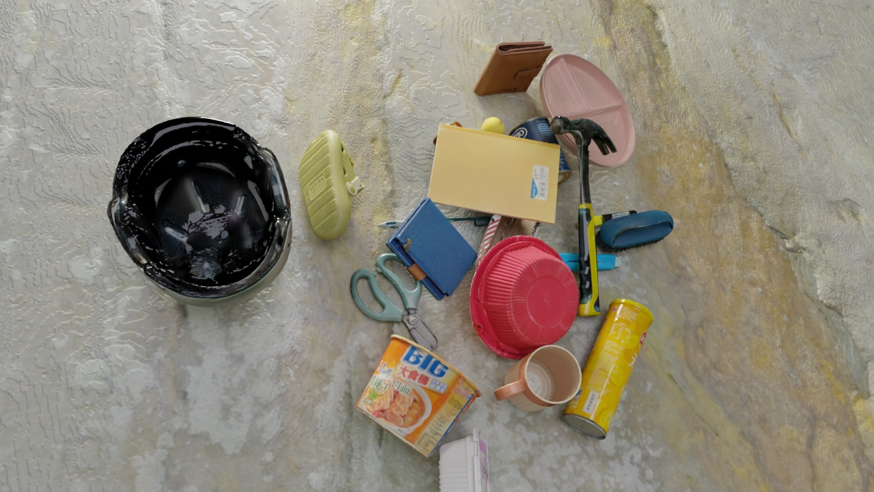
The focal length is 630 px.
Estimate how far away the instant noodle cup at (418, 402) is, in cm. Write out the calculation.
Edge pixels: (376, 367), (456, 423)
Real span parallel to the image plane: about 13.3 cm
Span in the image = sqrt((456 - 376)^2 + (423 - 367)^2) = 98 px
Depth = focal length * real span / span in the image = 630 * 13.3 / 98 = 85.5 cm
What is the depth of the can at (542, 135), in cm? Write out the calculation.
Edge pixels: (517, 124), (570, 177)
Real span parallel to the image plane: about 12.9 cm
Span in the image = sqrt((570 - 517)^2 + (177 - 124)^2) = 75 px
Depth = focal length * real span / span in the image = 630 * 12.9 / 75 = 108.4 cm
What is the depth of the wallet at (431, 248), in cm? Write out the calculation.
Edge pixels: (405, 219), (460, 282)
Real span parallel to the image plane: about 13.0 cm
Span in the image = sqrt((460 - 405)^2 + (282 - 219)^2) = 84 px
Depth = focal length * real span / span in the image = 630 * 13.0 / 84 = 97.5 cm
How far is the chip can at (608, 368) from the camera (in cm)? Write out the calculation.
Edge pixels: (634, 301), (581, 433)
Real span parallel to the image plane: about 22.1 cm
Span in the image = sqrt((634 - 581)^2 + (433 - 301)^2) = 142 px
Depth = focal length * real span / span in the image = 630 * 22.1 / 142 = 98.0 cm
